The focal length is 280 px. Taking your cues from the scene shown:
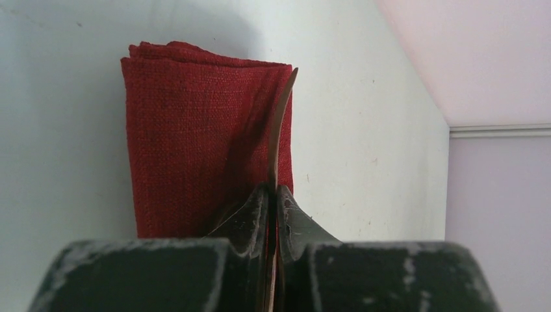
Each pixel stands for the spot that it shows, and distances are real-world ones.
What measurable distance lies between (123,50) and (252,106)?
0.055 m

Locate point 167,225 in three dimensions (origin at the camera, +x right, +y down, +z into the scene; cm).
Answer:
(-4.0, 2.5, 10.1)

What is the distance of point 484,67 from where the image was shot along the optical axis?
17.26 inches

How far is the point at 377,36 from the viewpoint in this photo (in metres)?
0.321

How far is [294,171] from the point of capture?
0.654ft

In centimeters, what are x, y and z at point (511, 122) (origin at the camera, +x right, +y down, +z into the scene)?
(58.9, -8.7, 69.5)

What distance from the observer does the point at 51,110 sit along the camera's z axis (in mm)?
91

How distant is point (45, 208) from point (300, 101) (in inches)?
6.17

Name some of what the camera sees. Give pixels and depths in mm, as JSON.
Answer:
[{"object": "thin dark brown wooden utensil", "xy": [277, 124], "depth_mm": 133}]

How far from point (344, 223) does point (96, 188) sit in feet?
0.709

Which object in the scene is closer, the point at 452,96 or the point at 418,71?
the point at 418,71

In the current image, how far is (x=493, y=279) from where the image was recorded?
71.6 centimetres

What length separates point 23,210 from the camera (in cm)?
8.7

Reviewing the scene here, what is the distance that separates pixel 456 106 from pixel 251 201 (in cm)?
66.6

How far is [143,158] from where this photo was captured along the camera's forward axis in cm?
9.2

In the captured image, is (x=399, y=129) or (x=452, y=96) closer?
(x=399, y=129)

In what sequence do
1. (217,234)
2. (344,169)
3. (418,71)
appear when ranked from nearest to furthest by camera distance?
(217,234) → (344,169) → (418,71)

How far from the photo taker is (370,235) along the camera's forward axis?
12.48 inches
